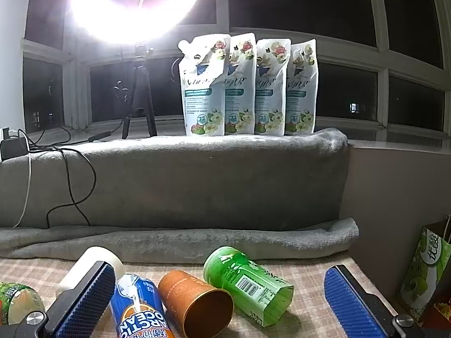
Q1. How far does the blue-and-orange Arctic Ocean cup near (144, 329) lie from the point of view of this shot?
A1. 21.3cm.

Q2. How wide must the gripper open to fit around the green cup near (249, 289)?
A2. 5.6cm.

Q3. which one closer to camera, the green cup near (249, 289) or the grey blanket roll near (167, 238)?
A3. The green cup.

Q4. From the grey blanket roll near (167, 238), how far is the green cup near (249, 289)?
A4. 18.4cm.

